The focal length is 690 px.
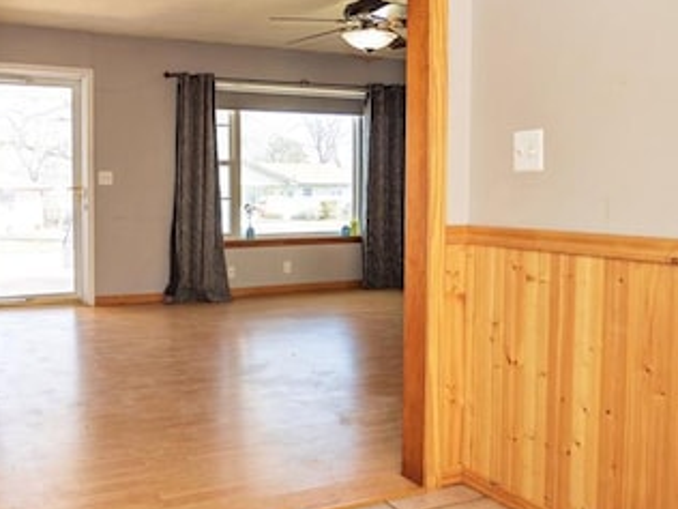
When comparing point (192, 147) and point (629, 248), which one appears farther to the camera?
point (192, 147)

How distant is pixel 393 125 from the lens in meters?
7.43

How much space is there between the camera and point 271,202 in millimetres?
7187

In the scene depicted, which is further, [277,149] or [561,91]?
[277,149]

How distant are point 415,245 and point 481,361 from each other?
44 centimetres

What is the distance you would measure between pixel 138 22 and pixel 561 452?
4.74 meters

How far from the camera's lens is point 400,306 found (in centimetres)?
636

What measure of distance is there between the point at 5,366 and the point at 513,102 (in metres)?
3.17

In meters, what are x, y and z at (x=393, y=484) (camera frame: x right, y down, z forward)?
(0.17, 0.78, 2.45)

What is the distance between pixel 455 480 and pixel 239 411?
1138mm

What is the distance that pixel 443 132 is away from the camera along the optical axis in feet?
7.69

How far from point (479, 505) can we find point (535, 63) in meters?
1.38

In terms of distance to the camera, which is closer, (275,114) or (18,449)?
(18,449)

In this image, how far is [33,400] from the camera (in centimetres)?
325

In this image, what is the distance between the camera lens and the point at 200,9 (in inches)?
204

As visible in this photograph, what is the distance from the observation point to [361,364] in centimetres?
424

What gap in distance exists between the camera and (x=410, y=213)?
243cm

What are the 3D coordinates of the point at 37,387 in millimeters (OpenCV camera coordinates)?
(-1579, 699, 3465)

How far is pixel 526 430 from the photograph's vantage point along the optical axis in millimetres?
2263

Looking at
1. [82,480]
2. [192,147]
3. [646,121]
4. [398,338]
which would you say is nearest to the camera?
[646,121]

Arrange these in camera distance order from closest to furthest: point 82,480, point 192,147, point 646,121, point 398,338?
point 646,121, point 82,480, point 398,338, point 192,147

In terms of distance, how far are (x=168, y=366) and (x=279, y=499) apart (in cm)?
192

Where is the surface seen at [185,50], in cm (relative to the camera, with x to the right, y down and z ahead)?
(-143, -189, 625)
